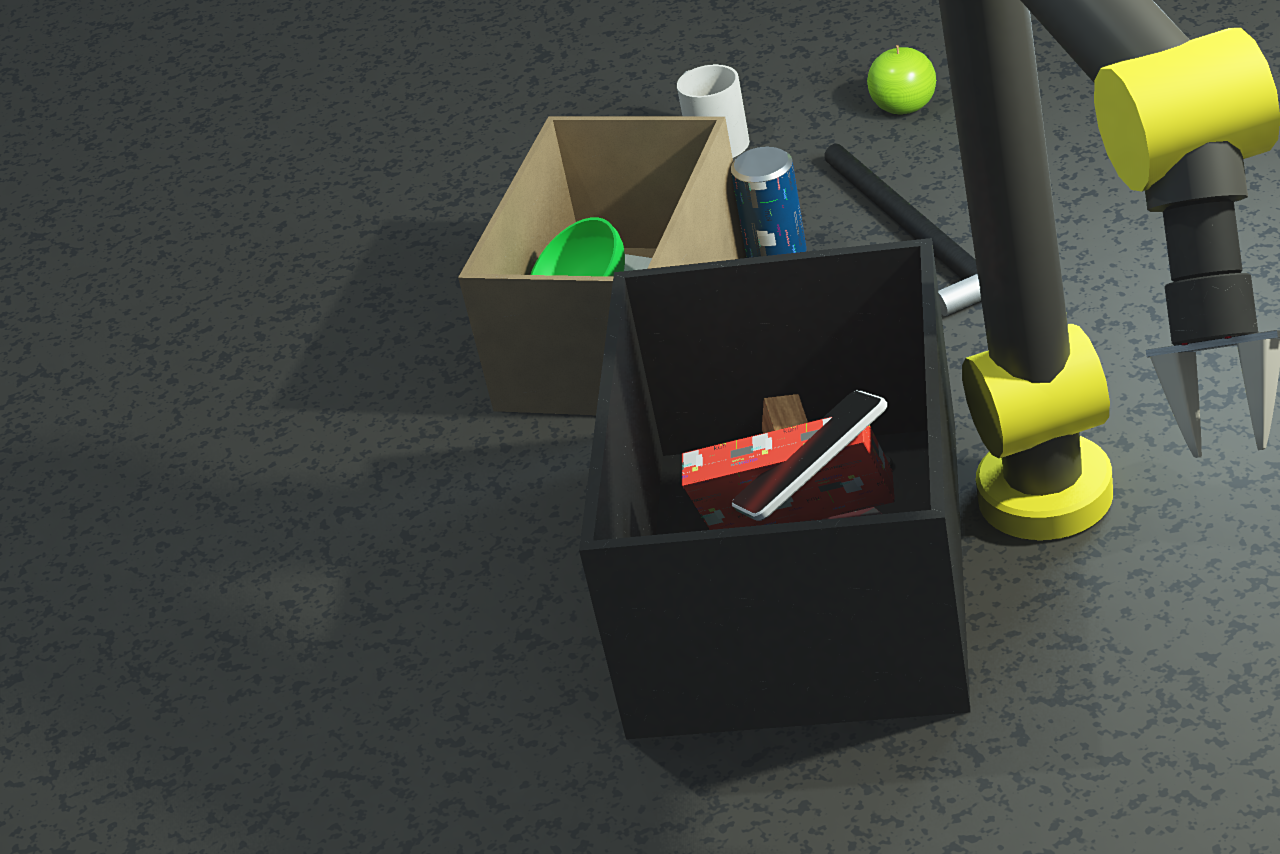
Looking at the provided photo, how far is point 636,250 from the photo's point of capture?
2811mm

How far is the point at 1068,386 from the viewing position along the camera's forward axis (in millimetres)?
2245

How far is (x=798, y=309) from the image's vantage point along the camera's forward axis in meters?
2.392

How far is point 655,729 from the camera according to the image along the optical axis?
2202mm

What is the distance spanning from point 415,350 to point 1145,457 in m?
0.808

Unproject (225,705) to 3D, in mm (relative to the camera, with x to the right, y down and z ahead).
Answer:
(-383, 257, 2338)

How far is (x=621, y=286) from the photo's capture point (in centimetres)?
237.2

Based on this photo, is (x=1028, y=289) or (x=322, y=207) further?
(x=322, y=207)

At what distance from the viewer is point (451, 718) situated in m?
2.272

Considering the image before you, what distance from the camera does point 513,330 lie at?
254.8 centimetres

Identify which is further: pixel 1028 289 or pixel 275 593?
pixel 275 593

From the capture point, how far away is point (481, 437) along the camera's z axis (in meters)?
2.594

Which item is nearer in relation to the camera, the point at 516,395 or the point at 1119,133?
the point at 1119,133

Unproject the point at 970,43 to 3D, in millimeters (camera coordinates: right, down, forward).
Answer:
(270, -313, 2066)

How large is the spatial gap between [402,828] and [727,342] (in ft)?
1.870

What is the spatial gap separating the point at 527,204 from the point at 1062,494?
68.8 cm

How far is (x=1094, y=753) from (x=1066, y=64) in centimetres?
111.8
